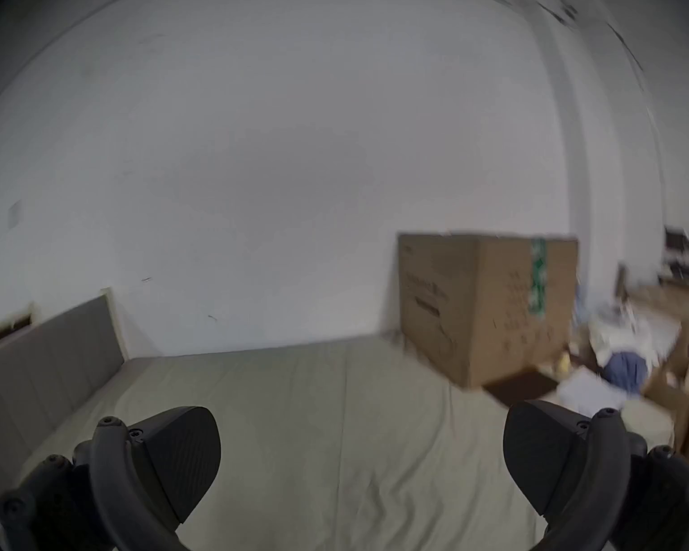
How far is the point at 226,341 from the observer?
114.1 centimetres

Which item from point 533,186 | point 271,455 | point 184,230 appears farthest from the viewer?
point 533,186

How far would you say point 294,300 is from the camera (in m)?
1.176

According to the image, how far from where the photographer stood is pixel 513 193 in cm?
129.0

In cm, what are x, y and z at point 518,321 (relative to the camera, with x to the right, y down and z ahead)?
(56.0, 14.5, 68.9)

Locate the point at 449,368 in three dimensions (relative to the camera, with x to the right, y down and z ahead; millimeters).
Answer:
(355, 317, 784)

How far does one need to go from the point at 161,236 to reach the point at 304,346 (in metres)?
0.871

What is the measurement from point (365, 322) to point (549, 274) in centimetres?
85.8

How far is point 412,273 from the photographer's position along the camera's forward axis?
107.2 centimetres

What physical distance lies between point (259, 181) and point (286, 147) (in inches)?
7.84

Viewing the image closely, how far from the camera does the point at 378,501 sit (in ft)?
1.211

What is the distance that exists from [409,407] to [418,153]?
113.3 centimetres

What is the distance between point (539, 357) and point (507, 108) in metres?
1.490

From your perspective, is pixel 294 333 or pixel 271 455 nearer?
pixel 271 455

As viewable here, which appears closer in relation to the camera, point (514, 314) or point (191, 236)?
point (514, 314)

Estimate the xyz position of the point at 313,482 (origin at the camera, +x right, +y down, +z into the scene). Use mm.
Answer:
(-73, 440, 427)

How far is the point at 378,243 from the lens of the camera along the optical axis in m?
1.209

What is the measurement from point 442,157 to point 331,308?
96.0cm

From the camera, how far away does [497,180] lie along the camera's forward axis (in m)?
1.256

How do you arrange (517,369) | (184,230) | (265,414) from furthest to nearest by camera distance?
1. (184,230)
2. (517,369)
3. (265,414)

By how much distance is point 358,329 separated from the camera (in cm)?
125.8

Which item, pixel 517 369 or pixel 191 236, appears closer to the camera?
pixel 517 369

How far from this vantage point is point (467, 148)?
1.198m
